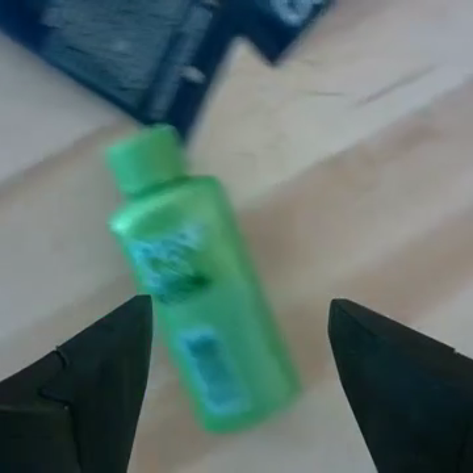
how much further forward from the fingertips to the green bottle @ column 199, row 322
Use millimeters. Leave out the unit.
14

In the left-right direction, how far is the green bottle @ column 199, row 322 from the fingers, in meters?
0.012 to the left

